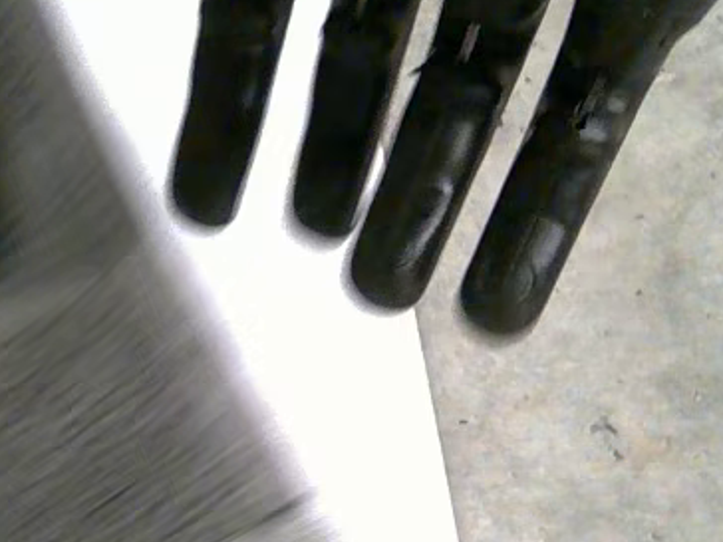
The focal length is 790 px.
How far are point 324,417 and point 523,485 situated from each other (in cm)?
18.6

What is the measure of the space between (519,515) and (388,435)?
121 mm

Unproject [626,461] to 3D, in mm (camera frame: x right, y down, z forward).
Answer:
(162, 118, 497)

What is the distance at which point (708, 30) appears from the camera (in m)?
0.475

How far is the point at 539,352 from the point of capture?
20.28 inches

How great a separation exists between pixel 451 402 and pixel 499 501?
7.3 cm

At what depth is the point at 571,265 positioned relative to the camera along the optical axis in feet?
1.661

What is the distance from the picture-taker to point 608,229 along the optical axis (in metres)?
0.498

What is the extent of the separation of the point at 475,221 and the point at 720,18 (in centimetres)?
17.1

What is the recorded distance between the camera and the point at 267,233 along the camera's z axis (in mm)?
386

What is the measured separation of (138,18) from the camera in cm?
31.7

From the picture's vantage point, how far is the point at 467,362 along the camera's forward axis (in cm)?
53.2

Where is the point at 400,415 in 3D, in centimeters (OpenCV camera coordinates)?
(2.4, 9.1, 49.0)

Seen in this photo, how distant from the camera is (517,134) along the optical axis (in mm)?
514

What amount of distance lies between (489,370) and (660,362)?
0.101 meters

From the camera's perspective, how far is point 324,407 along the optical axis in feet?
1.321

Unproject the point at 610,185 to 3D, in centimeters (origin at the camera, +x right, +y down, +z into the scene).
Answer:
(14.7, -5.0, 49.6)
